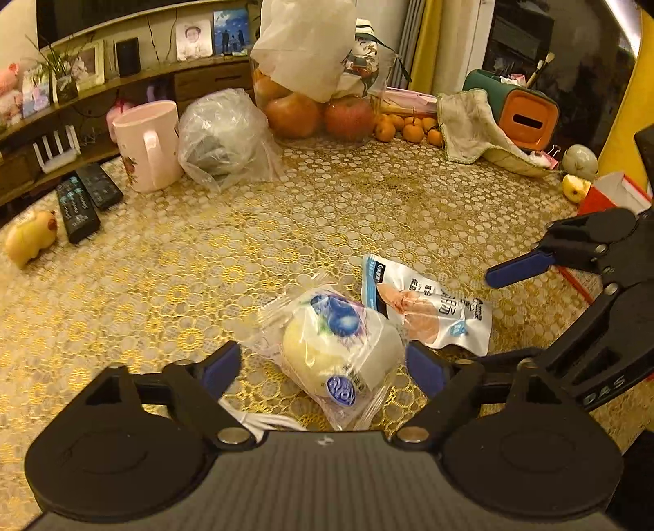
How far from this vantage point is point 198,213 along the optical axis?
11.65 inches

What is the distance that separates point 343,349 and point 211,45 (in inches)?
70.36

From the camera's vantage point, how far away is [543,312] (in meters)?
0.23

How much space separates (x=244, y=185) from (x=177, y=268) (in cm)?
13.9

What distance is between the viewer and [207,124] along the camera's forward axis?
28.6 centimetres

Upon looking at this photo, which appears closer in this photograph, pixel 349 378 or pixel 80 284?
pixel 349 378

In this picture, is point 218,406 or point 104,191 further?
point 104,191

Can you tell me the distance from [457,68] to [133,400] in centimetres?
180.5

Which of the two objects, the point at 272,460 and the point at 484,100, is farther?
the point at 484,100

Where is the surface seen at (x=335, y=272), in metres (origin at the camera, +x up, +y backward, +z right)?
(0.000, -0.252, 0.009)

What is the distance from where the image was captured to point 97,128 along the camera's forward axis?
116.3 cm

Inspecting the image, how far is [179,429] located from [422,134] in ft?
1.72

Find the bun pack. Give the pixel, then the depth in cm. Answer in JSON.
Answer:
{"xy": [339, 351], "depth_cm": 15.4}

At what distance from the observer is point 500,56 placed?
136.0 cm

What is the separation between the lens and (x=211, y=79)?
1143 mm

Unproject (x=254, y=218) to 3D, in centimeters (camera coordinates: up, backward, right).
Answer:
(5.3, -29.5, -6.9)

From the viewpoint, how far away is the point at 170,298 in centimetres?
22.0

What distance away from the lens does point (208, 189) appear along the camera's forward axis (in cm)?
32.7
